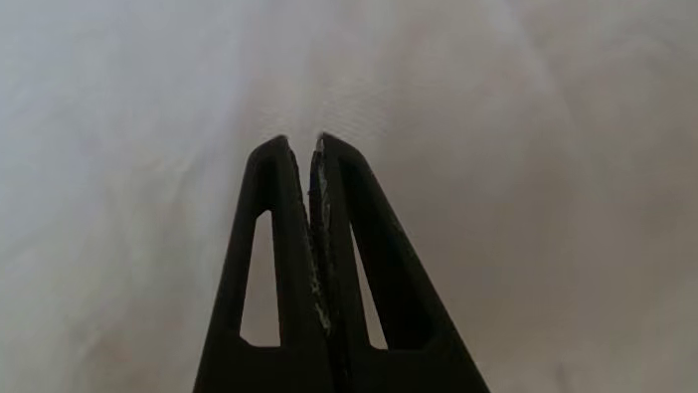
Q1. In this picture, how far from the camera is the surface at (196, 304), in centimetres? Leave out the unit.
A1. 15.8

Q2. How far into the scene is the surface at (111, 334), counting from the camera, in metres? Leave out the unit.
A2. 0.156

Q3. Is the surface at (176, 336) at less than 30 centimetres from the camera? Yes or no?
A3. Yes

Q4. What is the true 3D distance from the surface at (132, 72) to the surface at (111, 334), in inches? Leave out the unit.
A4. 2.6

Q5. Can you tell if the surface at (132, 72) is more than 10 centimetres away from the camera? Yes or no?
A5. Yes

